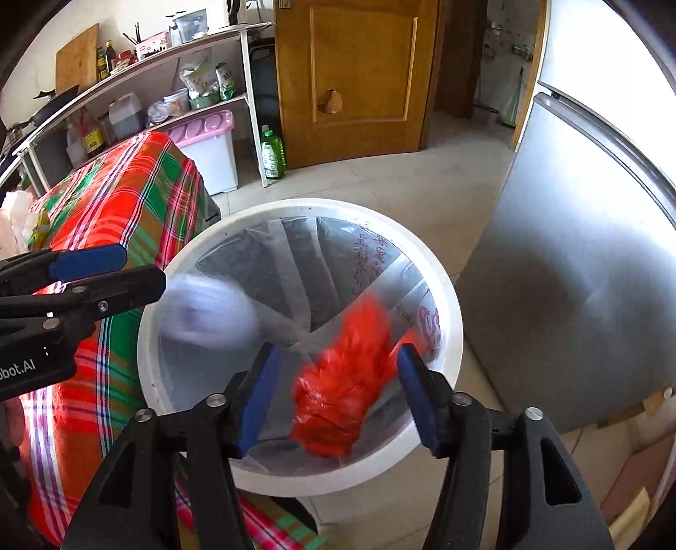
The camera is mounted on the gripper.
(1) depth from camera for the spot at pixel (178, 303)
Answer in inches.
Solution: 7.8 inches
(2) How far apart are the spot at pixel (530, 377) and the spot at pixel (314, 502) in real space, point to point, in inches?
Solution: 21.5 inches
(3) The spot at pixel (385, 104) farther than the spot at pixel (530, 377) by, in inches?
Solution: 25.0 inches
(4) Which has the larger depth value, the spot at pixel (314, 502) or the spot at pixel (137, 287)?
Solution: The spot at pixel (314, 502)
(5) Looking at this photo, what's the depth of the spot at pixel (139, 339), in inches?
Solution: 6.0 inches
